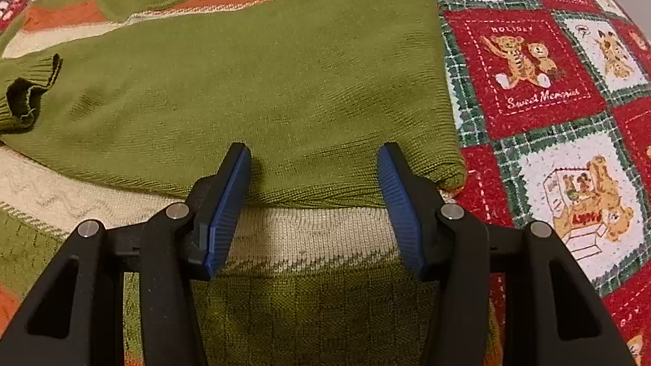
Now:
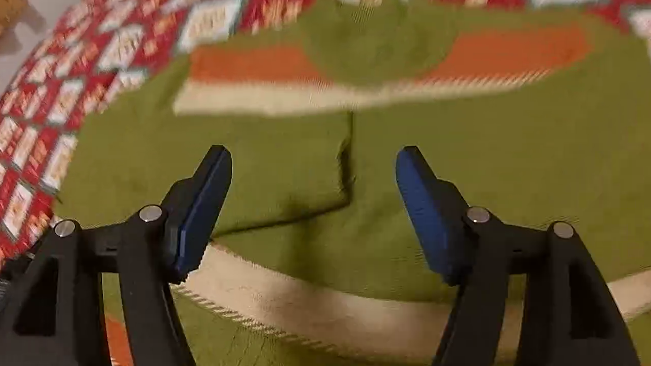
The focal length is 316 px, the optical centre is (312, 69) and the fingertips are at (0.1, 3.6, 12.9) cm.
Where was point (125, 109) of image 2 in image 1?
out of view
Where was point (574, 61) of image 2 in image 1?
out of view
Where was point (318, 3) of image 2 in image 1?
out of view
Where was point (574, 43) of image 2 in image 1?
out of view
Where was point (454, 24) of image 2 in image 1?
out of view
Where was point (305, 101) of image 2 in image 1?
[83, 32]
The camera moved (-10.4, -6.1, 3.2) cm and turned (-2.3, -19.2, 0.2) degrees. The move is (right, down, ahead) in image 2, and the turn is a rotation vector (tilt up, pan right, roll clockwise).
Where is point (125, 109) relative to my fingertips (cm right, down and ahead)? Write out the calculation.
Same point in image 1: out of view, so can't triangulate
Estimated depth ≈ 28.4 cm
Right of the camera ≈ -19.3 cm
Down from the camera ≈ 4.1 cm
From the fingertips = (right, down, depth) − fingertips = (-19.3, 4.1, 28.4) − (0.1, 3.6, 12.9) = (-19.4, 0.5, 15.5) cm
Would the fingertips close on that exact spot? no
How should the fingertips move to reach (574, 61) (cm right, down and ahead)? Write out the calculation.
Same point in image 1: out of view, so can't triangulate
Estimated depth ≈ 15.8 cm
Right of the camera ≈ 17.7 cm
Down from the camera ≈ -0.6 cm
From the fingertips = (right, down, depth) − fingertips = (17.7, -0.6, 15.8) − (0.1, 3.6, 12.9) = (17.6, -4.2, 2.9) cm
Would the fingertips close on that exact spot? no
